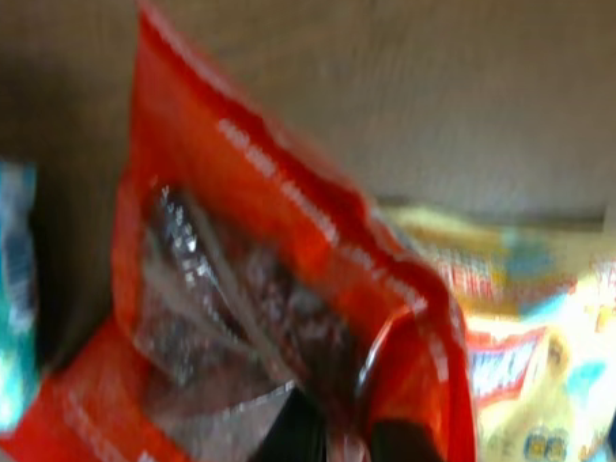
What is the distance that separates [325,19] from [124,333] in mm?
131

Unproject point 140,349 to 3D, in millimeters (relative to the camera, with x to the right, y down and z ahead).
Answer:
(-56, 40, 154)

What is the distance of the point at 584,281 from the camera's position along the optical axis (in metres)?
0.195

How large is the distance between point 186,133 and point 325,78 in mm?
55

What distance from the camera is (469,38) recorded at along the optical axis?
0.573 feet

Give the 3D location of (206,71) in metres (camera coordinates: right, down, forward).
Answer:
(-0.034, -0.054, 0.153)

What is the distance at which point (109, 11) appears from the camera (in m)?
0.144

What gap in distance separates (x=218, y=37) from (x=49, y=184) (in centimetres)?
7.3

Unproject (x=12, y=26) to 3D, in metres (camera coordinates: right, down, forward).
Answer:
(-0.087, -0.061, 0.139)

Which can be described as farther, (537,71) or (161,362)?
(537,71)

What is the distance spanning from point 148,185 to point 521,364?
0.544 ft

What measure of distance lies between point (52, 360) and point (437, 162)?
0.159 m

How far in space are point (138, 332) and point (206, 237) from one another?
4.4 cm

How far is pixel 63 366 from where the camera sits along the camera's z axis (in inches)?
6.18

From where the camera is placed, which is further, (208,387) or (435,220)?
(435,220)

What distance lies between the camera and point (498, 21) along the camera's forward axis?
0.580 feet

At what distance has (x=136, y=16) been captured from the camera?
0.146 meters

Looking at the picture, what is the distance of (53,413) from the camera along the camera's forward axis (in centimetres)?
15.4

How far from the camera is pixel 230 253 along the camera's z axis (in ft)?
0.436

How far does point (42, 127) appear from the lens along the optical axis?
145 mm

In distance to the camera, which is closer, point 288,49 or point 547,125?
point 288,49
